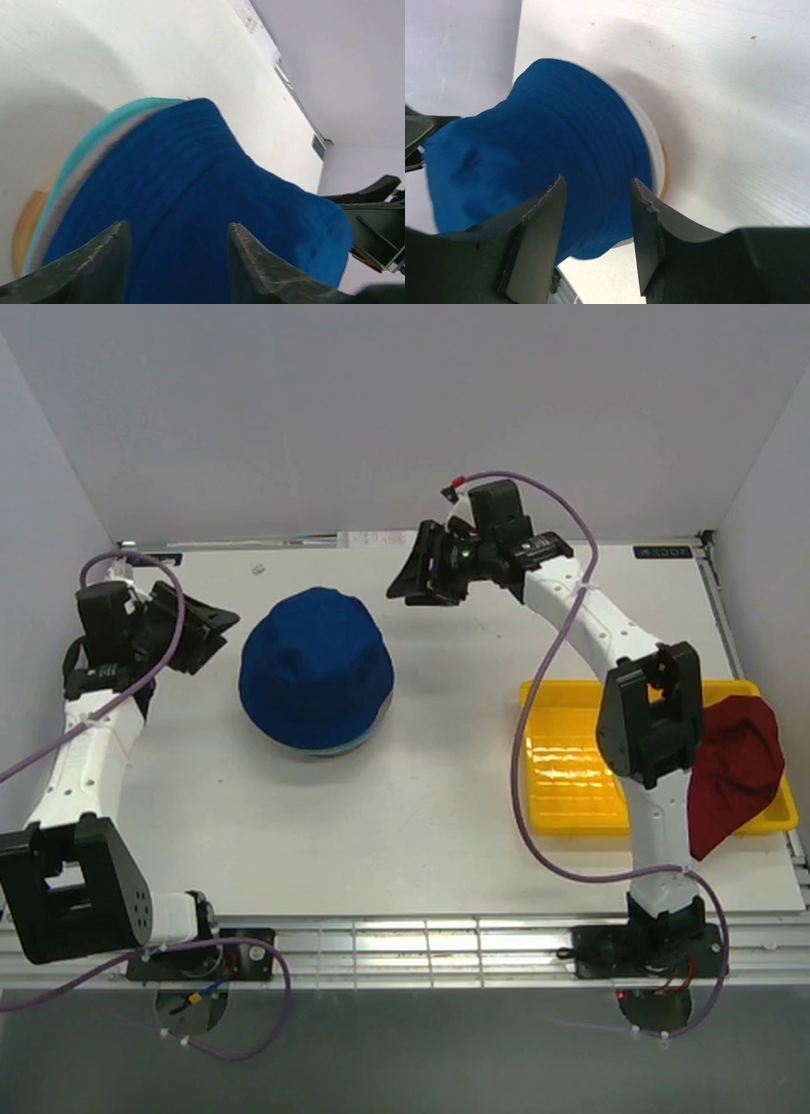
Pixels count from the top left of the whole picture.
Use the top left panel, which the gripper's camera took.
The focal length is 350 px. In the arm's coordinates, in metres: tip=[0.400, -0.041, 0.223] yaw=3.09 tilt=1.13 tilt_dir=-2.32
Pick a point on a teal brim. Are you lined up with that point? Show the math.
Teal brim: at (109, 126)
Going straight down, the gripper lands at: (64, 210)
Gap right in the image ~ 0.031 m
Gap up in the image ~ 0.048 m
Image right, in the arm's axes = (cos(yaw), sin(yaw)) = (cos(3.09), sin(3.09)) = (-0.999, 0.052)
Image up, in the arm's axes = (-sin(yaw), cos(yaw)) = (-0.052, -0.999)
Move = gap right * image right + gap up * image up = 0.031 * (-0.999, 0.052) + 0.048 * (-0.052, -0.999) = (-0.033, -0.046) m
Target = tip + move = (0.400, -0.041) + (-0.033, -0.046) = (0.367, -0.087) m
Distance to move = sqrt((-0.033)**2 + (-0.046)**2) = 0.057 m
Lined up (within 0.02 m)? 0.057 >= 0.02, so no
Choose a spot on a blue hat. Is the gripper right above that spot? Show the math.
Blue hat: at (206, 241)
Going straight down, the gripper lands at: (64, 210)
Gap right in the image ~ 0.045 m
Gap up in the image ~ -0.017 m
Image right, in the arm's axes = (cos(yaw), sin(yaw)) = (cos(3.09), sin(3.09)) = (-0.999, 0.052)
Image up, in the arm's axes = (-sin(yaw), cos(yaw)) = (-0.052, -0.999)
Move = gap right * image right + gap up * image up = 0.045 * (-0.999, 0.052) + (-0.017) * (-0.052, -0.999) = (-0.044, 0.019) m
Target = tip + move = (0.400, -0.041) + (-0.044, 0.019) = (0.356, -0.022) m
Distance to move = sqrt((-0.044)**2 + 0.019**2) = 0.048 m
Lined up (within 0.02 m)? 0.048 >= 0.02, so no
